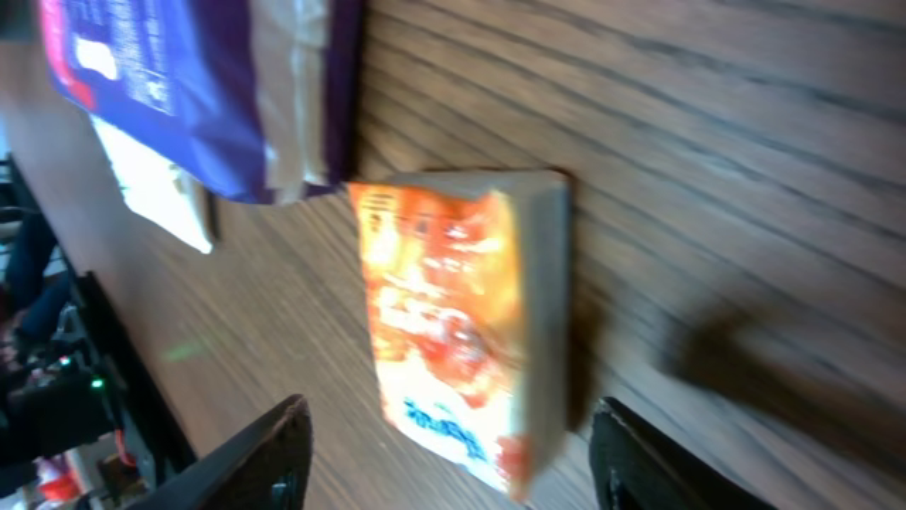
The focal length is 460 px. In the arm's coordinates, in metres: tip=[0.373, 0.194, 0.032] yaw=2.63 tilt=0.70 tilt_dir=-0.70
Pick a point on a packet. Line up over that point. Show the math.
Packet: at (463, 228)
Going straight down, the gripper lands at: (481, 395)
Error right in the image ≈ -0.006 m
Error up in the image ≈ 0.037 m
Image right, in the arm's axes = (cos(yaw), sin(yaw)) = (cos(2.63), sin(2.63)) = (-0.872, 0.490)
Image up, in the arm's axes = (-sin(yaw), cos(yaw)) = (-0.490, -0.872)
Move = error right × image right + error up × image up = -0.006 × (-0.872, 0.490) + 0.037 × (-0.490, -0.872) = (-0.013, -0.035) m
Target = tip + move = (0.373, 0.194) + (-0.013, -0.035) = (0.360, 0.159) m
Distance to move = √((-0.013)² + (-0.035)²) = 0.037 m
Lined up already (within 0.02 m)? 0.037 ≥ 0.02, so no
